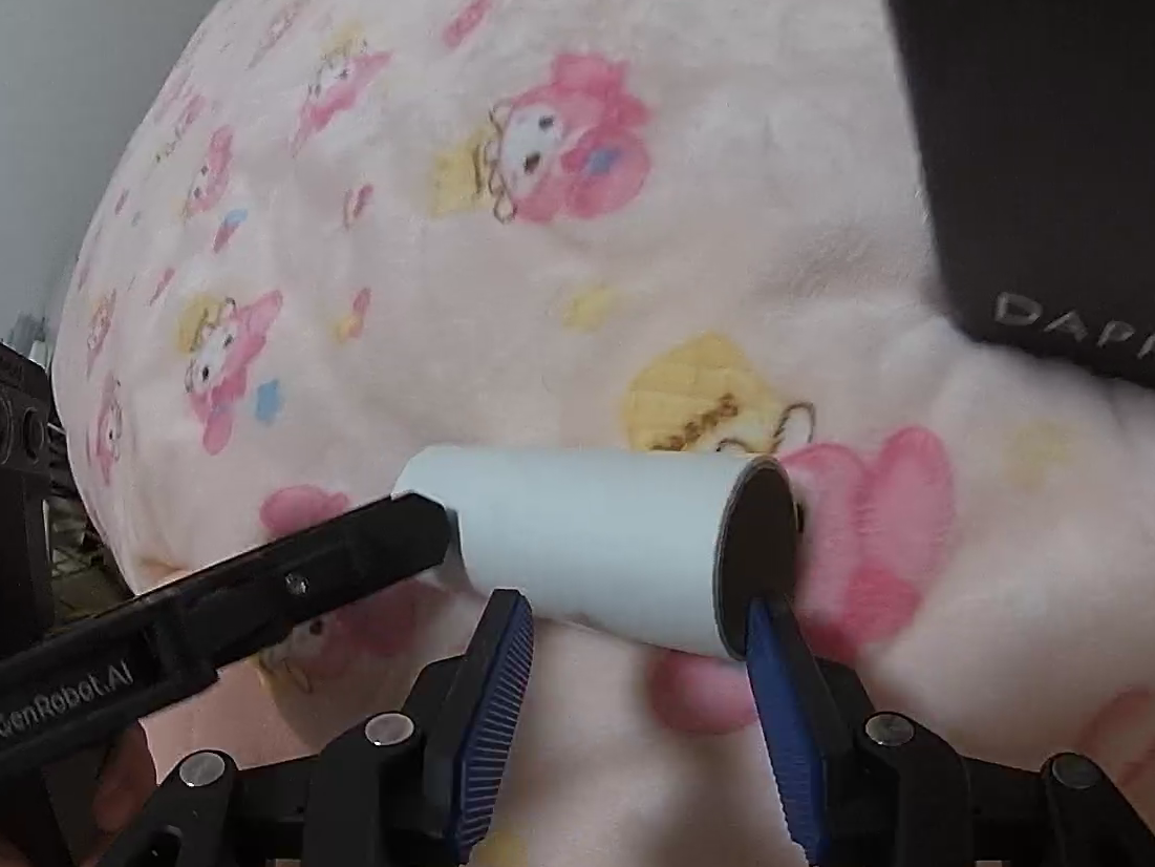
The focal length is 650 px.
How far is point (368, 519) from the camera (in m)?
0.14
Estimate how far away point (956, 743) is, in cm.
10.9
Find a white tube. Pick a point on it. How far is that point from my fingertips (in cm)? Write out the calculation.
Where the fingertips would meet: pixel (640, 617), depth: about 12.9 cm
White tube: pixel (659, 547), depth: about 11.2 cm
Ahead = object depth - fingertip depth = 11.2 - 12.9 = -1.7 cm
Right of the fingertips: about 0.3 cm
Down from the fingertips: about -1.8 cm
Total distance = sqrt(ahead^2 + right^2 + down^2) = sqrt((-1.7)^2 + 0.3^2 + (-1.8)^2) = 2.5 cm
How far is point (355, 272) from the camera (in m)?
0.24
